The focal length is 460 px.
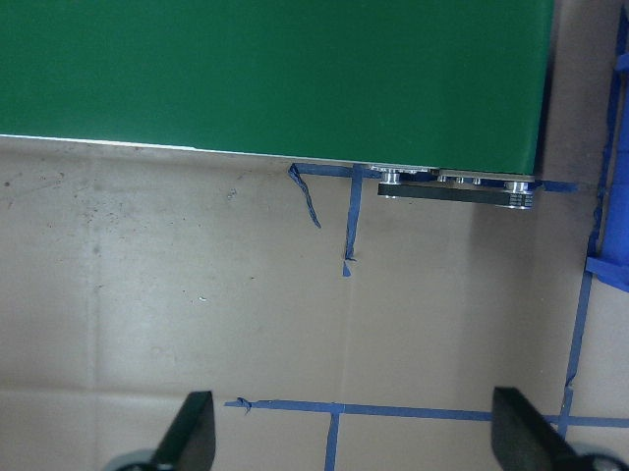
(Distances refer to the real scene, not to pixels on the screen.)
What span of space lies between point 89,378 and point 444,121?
16.30 inches

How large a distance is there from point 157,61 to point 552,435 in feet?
1.156

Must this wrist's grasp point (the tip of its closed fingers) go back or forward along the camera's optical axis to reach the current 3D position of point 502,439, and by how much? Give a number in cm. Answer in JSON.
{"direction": "back", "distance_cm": 2.3}

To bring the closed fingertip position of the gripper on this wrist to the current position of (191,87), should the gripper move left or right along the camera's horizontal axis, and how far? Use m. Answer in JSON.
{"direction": "left", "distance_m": 0.109}

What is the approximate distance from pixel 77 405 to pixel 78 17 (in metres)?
0.363

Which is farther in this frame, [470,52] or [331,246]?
[331,246]

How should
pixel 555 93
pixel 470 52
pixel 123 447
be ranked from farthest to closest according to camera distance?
1. pixel 123 447
2. pixel 555 93
3. pixel 470 52

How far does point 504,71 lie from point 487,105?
2.9 centimetres

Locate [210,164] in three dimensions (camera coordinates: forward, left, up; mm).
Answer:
(430, 99, 67)

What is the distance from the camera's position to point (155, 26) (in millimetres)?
350

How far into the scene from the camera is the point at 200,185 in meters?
0.433

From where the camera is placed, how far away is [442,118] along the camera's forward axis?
0.361 m

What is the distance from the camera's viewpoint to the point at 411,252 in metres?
0.445

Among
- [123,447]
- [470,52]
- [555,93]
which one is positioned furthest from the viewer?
[123,447]

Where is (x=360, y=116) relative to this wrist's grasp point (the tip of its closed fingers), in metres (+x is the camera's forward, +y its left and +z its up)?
(0.200, -0.023, 0.152)

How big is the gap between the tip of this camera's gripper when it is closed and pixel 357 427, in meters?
0.340

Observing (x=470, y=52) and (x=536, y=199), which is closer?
(x=470, y=52)

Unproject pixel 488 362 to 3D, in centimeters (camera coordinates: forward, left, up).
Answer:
(46.2, -17.4, -12.9)

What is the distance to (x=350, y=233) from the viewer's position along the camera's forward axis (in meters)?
0.441

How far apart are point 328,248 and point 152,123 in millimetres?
192

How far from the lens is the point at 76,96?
1.163 ft

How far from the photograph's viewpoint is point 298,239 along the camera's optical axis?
17.37 inches

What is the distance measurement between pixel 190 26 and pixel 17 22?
133 millimetres

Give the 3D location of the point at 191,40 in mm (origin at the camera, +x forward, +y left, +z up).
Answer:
(351, 96, 150)

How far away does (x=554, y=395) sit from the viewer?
468mm

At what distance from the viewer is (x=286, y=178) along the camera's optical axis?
433mm
